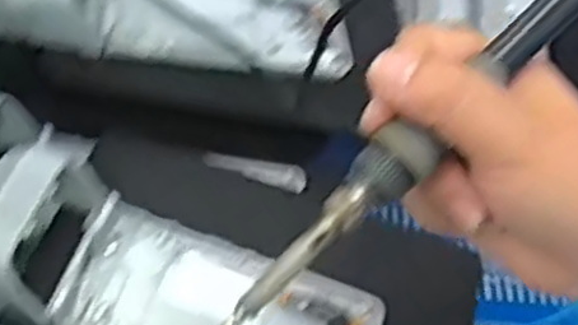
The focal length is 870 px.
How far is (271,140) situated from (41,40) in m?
0.151

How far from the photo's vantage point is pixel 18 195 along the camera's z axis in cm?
44.0

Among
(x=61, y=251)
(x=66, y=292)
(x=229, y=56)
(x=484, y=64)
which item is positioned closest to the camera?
(x=484, y=64)

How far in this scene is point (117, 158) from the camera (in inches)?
20.92

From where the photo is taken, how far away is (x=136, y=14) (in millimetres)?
548

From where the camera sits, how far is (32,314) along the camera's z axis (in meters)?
0.431

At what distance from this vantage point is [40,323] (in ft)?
1.419

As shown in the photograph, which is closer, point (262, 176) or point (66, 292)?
point (66, 292)

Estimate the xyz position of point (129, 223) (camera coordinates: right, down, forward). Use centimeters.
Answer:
(-8.9, 3.4, 48.1)

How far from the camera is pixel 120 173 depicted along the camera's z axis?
532 mm

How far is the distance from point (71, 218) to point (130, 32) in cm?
12.5

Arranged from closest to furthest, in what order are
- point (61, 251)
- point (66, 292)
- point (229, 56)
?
point (66, 292) < point (61, 251) < point (229, 56)

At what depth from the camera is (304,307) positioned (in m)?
0.476

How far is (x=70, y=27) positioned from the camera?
50.2 centimetres

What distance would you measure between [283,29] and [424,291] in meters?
0.199

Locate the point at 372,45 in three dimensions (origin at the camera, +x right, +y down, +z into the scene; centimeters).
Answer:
(5.9, -8.3, 62.0)

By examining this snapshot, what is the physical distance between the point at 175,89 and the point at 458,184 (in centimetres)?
28.8

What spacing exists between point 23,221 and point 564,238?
265 mm

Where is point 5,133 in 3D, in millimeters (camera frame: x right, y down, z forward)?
(-171, -18, 520)

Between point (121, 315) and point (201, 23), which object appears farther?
point (201, 23)

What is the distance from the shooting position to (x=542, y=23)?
28.2 cm

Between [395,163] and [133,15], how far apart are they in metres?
0.320
